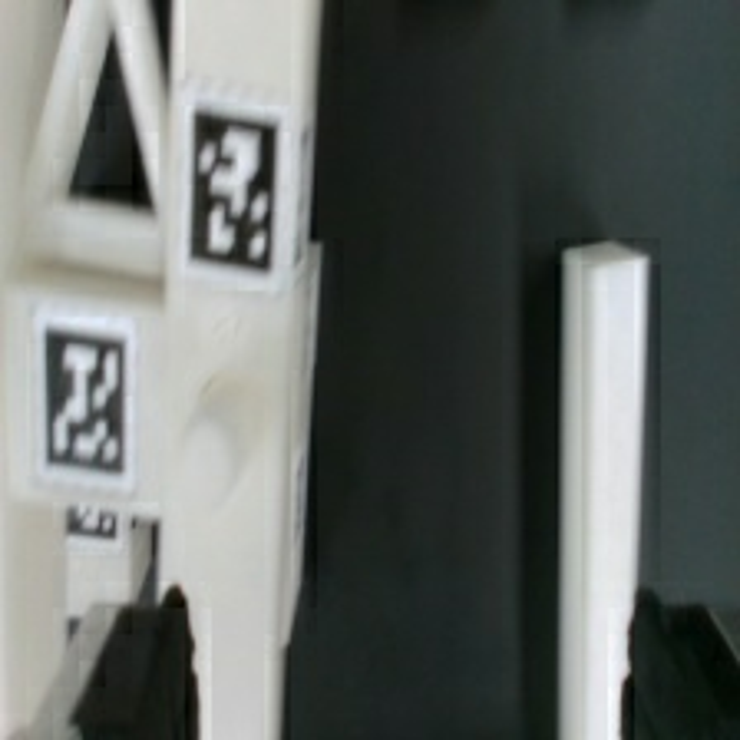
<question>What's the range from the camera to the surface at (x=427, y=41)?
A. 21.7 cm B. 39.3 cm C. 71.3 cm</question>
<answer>A</answer>
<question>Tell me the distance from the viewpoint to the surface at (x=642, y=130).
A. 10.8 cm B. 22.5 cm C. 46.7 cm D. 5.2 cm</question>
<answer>B</answer>
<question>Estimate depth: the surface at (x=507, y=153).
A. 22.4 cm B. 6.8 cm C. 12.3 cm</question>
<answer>A</answer>
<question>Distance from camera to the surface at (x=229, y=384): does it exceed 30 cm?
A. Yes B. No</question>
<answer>B</answer>
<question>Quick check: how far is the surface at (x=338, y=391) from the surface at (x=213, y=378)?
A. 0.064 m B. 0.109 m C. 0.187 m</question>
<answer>B</answer>
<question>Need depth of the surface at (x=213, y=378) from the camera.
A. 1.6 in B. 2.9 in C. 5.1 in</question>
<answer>C</answer>
